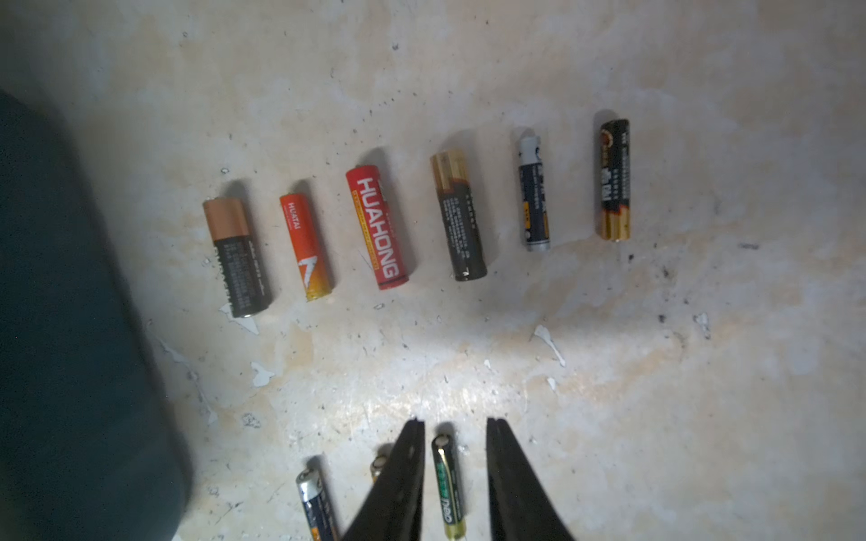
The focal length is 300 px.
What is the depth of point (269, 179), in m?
0.136
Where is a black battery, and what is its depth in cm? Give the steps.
Pixel: (449, 162)
Edges: (442, 218), (475, 212)
Span in pixels = √((475 - 442)² + (218 - 212)²) = 34 px
True span ≈ 1.3 cm
Distance from the camera = focal length · true span / span in pixels = 300 · 1.3 / 34 = 11.5 cm
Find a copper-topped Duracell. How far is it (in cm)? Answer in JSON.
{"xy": [223, 209], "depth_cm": 12.7}
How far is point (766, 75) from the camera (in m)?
0.117
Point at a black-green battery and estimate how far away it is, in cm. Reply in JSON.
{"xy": [443, 442], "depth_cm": 13.8}
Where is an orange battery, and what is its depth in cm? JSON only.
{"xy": [296, 207], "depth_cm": 12.7}
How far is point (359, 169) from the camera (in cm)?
12.0
